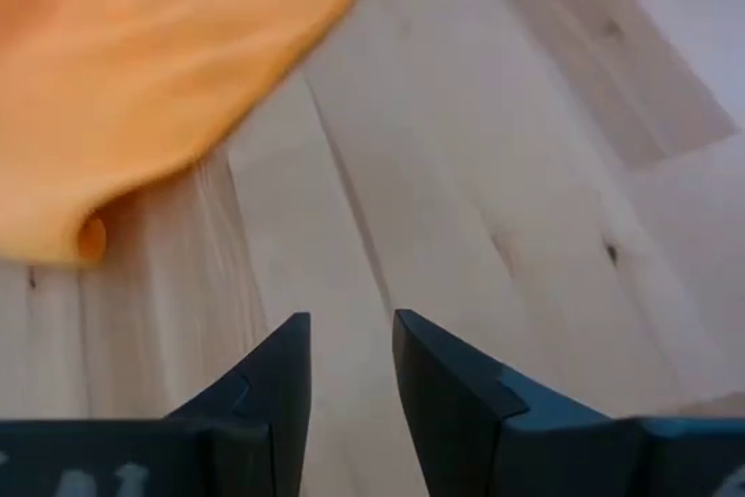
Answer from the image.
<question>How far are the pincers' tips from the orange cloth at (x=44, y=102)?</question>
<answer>8.6 inches</answer>
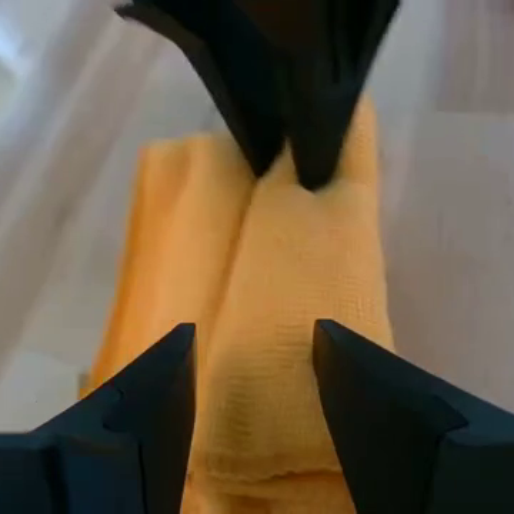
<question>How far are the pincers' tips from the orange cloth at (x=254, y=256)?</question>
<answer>1.6 inches</answer>
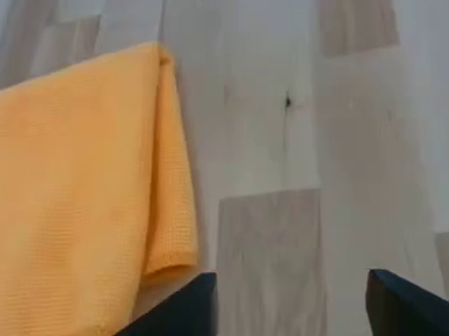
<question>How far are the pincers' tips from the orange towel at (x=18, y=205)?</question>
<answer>6.4 inches</answer>
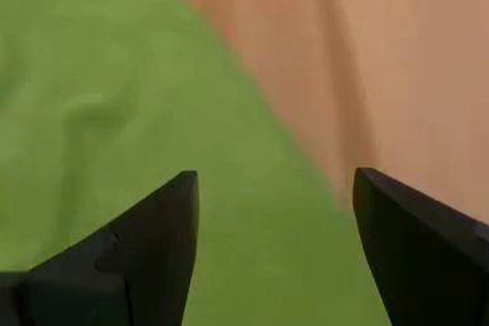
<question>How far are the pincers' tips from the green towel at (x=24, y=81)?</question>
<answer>6.4 inches</answer>
